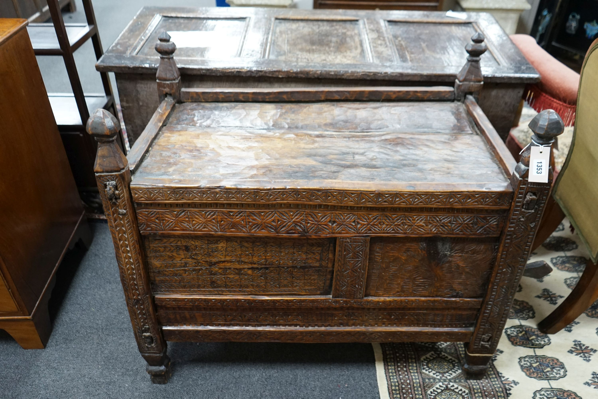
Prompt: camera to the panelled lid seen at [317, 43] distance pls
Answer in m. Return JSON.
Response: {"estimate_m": 2.15}

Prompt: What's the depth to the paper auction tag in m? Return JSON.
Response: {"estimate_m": 1.36}

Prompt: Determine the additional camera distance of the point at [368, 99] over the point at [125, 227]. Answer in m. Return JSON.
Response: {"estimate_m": 0.34}

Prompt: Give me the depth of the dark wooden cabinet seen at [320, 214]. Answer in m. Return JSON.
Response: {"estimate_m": 1.46}

